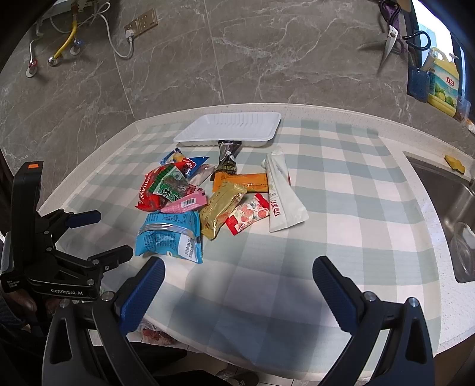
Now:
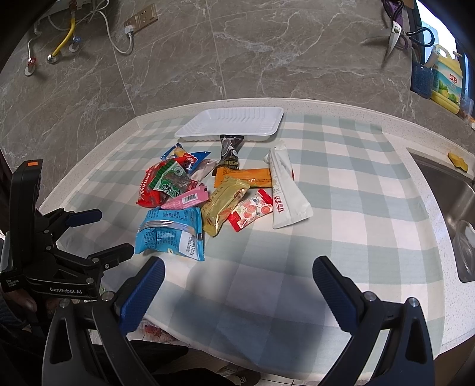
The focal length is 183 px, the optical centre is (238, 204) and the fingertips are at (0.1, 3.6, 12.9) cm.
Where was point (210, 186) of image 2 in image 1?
[209, 191]
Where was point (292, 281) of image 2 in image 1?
[288, 282]
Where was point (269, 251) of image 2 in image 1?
[265, 254]
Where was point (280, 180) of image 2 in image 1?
[277, 185]
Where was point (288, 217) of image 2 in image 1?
[284, 220]
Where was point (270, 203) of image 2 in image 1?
[267, 207]
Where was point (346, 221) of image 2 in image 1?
[341, 224]
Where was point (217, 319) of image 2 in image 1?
[216, 319]
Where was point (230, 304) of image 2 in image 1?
[228, 304]
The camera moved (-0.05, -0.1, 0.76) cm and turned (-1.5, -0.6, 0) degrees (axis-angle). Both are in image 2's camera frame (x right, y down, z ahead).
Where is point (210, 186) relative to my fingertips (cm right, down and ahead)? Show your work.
Same point in image 1: (209, 191)
Lens distortion: small
With the camera's turn undone = (209, 191) rotated by (1.5, 0.6, 0) degrees = (211, 186)
Parallax in x = 211 - 210 = 1 px, too small to triangulate
Estimated depth ≈ 32.7 cm
Right of the camera = (x - centre x) · depth / focal length = (210 - 238) · 32.7 / 183 = -5.0 cm
Down from the camera = (y - centre y) · depth / focal length = (186 - 204) · 32.7 / 183 = -3.2 cm
From the fingertips = (right, down, depth) - fingertips = (-5.0, -3.2, 32.7) - (0.1, 3.6, 12.9) = (-5.1, -6.8, 19.8) cm
Would the fingertips close on that exact spot? no
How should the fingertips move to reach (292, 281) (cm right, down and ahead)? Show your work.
Same point in image 1: (288, 282)
Lens distortion: small
With the camera's turn undone = (288, 282) rotated by (1.5, 0.6, 0) degrees = (290, 277)
Parallax in y = 277 - 281 = -4 px, too small to triangulate
Estimated depth ≈ 18.2 cm
Right of the camera ≈ 5.9 cm
Down from the camera ≈ 8.4 cm
From the fingertips = (right, down, depth) - fingertips = (5.9, 8.4, 18.2) - (0.1, 3.6, 12.9) = (5.8, 4.8, 5.3) cm
Would the fingertips close on that exact spot? no
